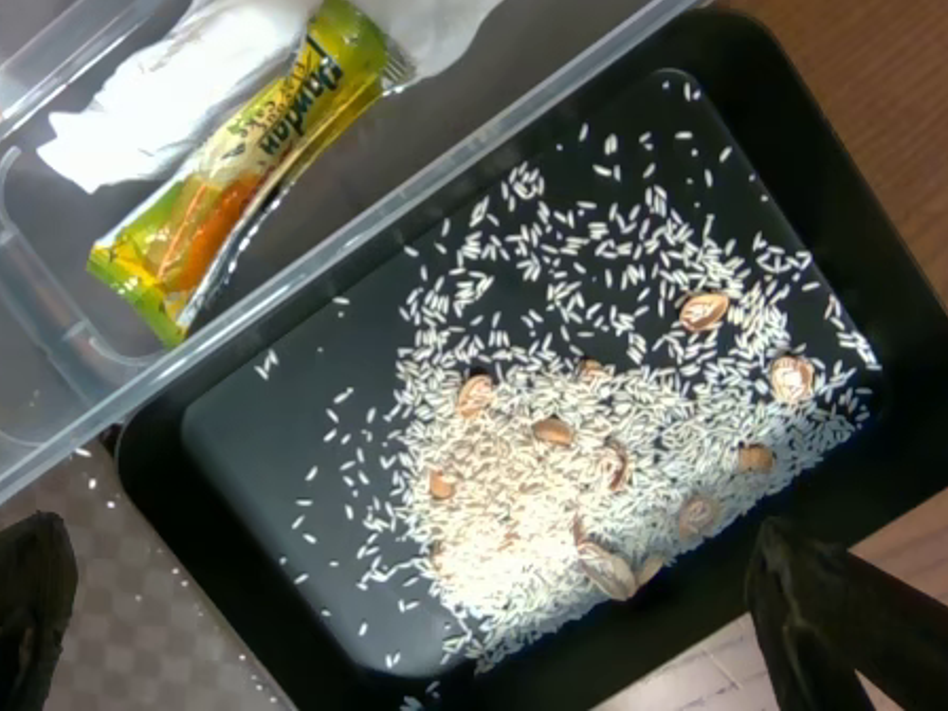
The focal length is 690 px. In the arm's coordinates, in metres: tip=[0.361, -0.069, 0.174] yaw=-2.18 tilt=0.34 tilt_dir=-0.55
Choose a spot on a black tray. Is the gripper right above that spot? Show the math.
Black tray: pixel (923, 445)
Where the gripper would land: (414, 375)
Offset right in the image ≈ 0.195 m
Offset up in the image ≈ -0.024 m
Image right, in the arm's axes = (cos(yaw), sin(yaw)) = (cos(-2.18), sin(-2.18)) = (-0.572, -0.820)
Image up, in the arm's axes = (-sin(yaw), cos(yaw)) = (0.820, -0.572)
Move = offset right × image right + offset up × image up = 0.195 × (-0.572, -0.820) + (-0.024) × (0.820, -0.572) = (-0.131, -0.146) m
Target = tip + move = (0.361, -0.069) + (-0.131, -0.146) = (0.230, -0.215) m
Distance to move = √((-0.131)² + (-0.146)²) = 0.196 m
Lined up (within 0.02 m)? 0.196 ≥ 0.02, so no
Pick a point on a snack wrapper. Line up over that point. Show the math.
Snack wrapper: pixel (161, 257)
Where the gripper would land: (414, 375)
Offset right in the image ≈ -0.093 m
Offset up in the image ≈ 0.047 m
Image right, in the arm's axes = (cos(yaw), sin(yaw)) = (cos(-2.18), sin(-2.18)) = (-0.572, -0.820)
Image up, in the arm's axes = (-sin(yaw), cos(yaw)) = (0.820, -0.572)
Move = offset right × image right + offset up × image up = -0.093 × (-0.572, -0.820) + 0.047 × (0.820, -0.572) = (0.092, 0.049) m
Target = tip + move = (0.361, -0.069) + (0.092, 0.049) = (0.453, -0.020) m
Distance to move = √(0.092² + 0.049²) = 0.104 m
Already lined up (within 0.02 m)? 0.104 ≥ 0.02, so no
